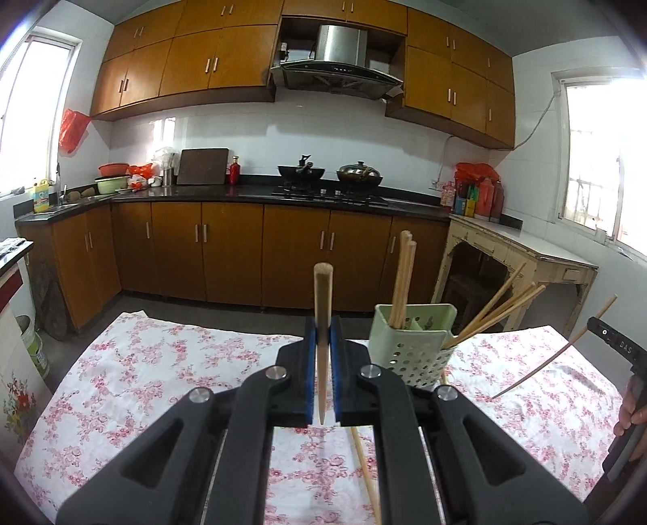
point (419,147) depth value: 180.5 cm
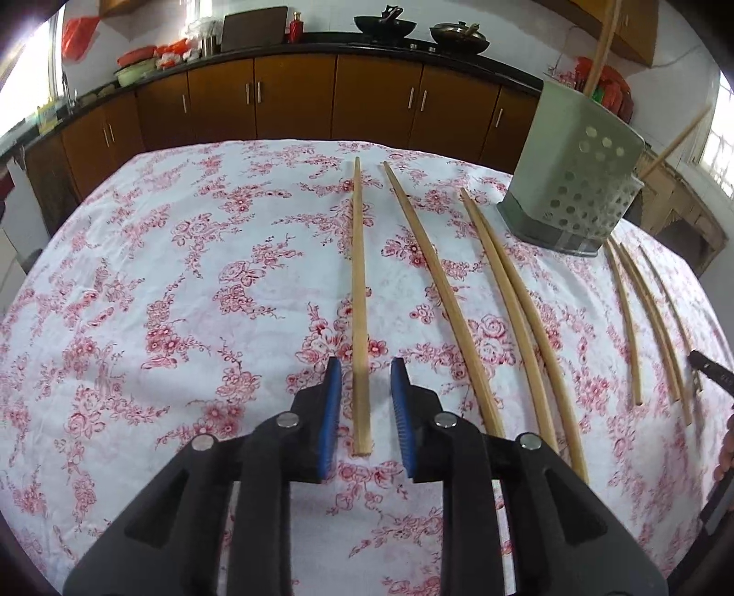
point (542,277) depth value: 19.1 cm
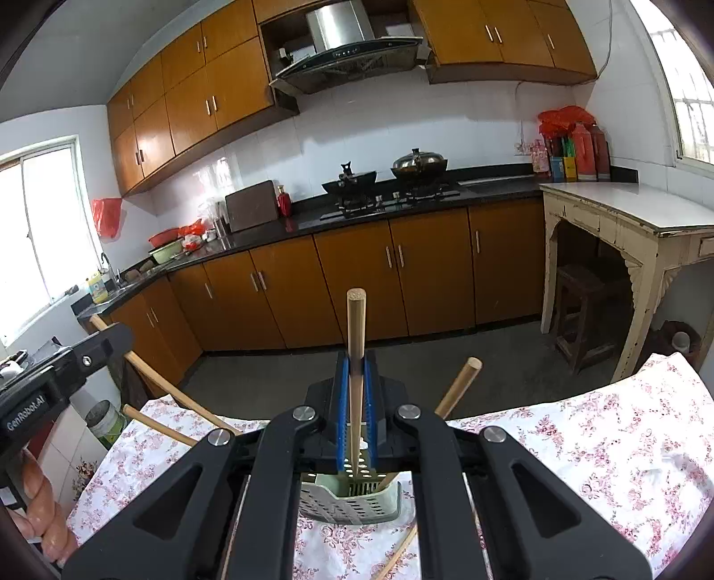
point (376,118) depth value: 150.5 cm
